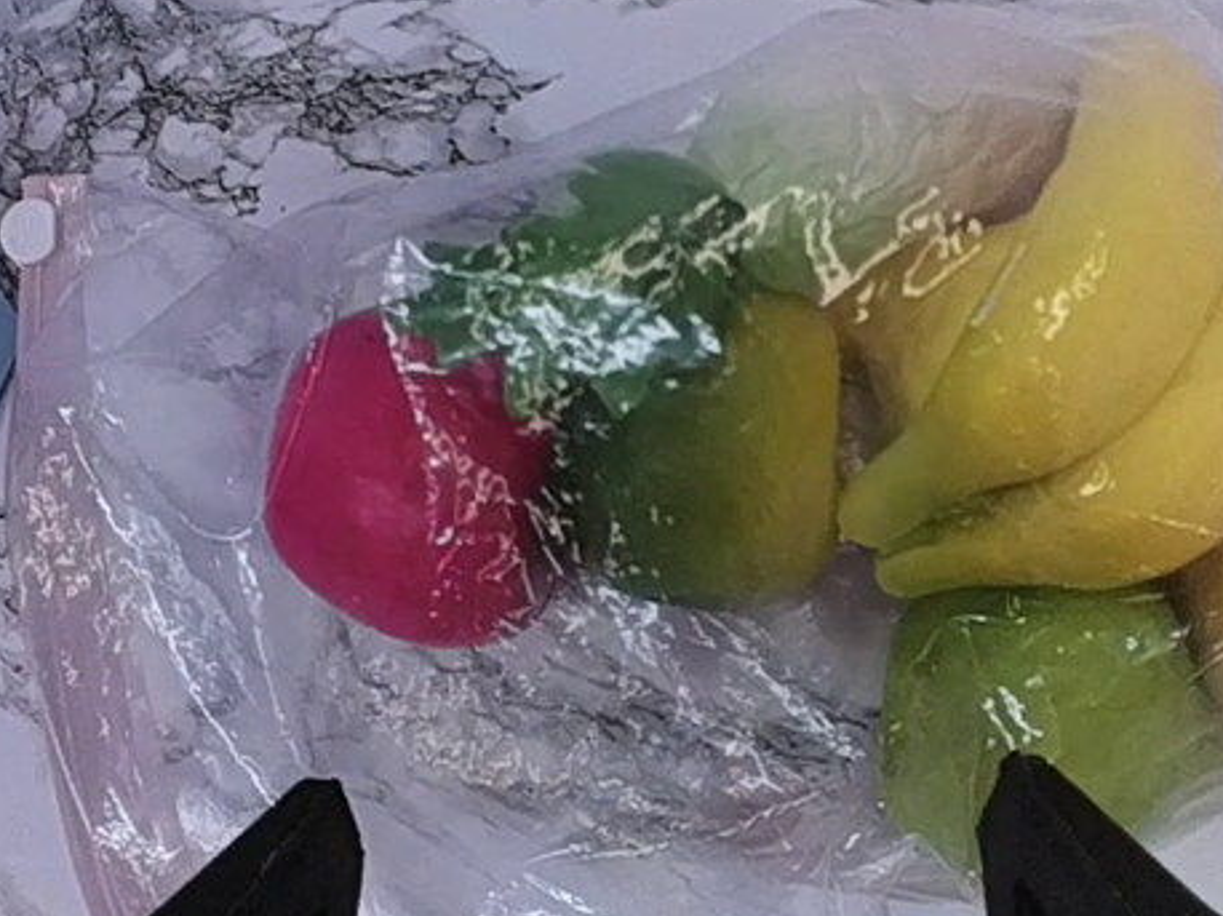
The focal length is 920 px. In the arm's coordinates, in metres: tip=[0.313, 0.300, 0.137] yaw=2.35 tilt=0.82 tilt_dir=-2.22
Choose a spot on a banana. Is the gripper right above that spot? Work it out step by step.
Banana: at (1096, 313)
Going straight down, the gripper lands at: (742, 746)
Offset right in the image ≈ 0.063 m
Offset up in the image ≈ 0.068 m
Image right, in the arm's axes = (cos(yaw), sin(yaw)) = (cos(2.35), sin(2.35)) = (-0.703, 0.711)
Image up, in the arm's axes = (-sin(yaw), cos(yaw)) = (-0.711, -0.703)
Move = offset right × image right + offset up × image up = 0.063 × (-0.703, 0.711) + 0.068 × (-0.711, -0.703) = (-0.093, -0.003) m
Target = tip + move = (0.313, 0.300) + (-0.093, -0.003) = (0.220, 0.297) m
Distance to move = √((-0.093)² + (-0.003)²) = 0.093 m
Lined up (within 0.02 m)? 0.093 ≥ 0.02, so no
